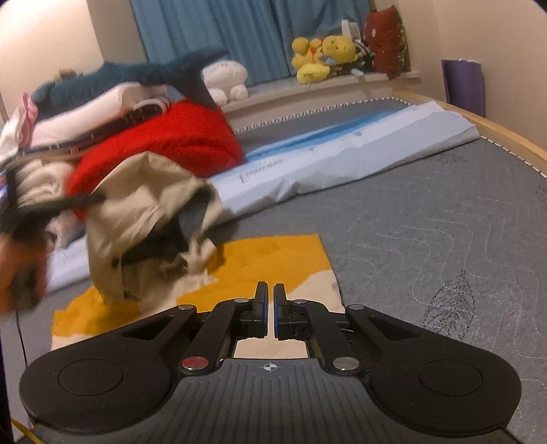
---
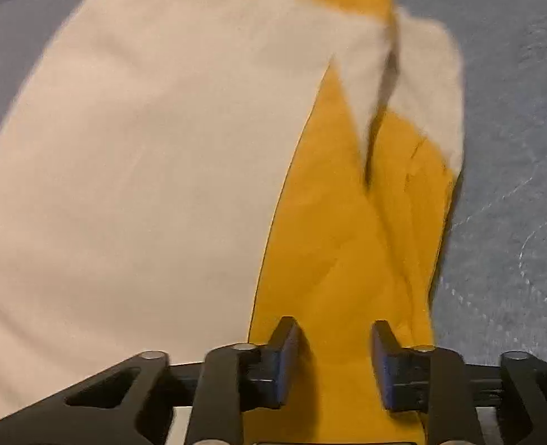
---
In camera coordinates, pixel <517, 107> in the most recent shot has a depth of 28.8 cm.
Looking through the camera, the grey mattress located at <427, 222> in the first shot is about 39.4 cm away.
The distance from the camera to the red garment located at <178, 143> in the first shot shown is 63.0 cm.
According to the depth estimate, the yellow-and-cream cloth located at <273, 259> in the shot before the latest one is 42.0 cm from the camera.
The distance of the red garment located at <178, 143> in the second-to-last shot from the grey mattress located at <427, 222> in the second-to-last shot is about 62.0 cm.
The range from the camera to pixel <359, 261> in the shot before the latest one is 37.9 cm.
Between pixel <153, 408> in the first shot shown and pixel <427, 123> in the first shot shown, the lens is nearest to pixel <153, 408> in the first shot shown.
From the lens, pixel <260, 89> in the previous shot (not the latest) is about 123.5 cm away.
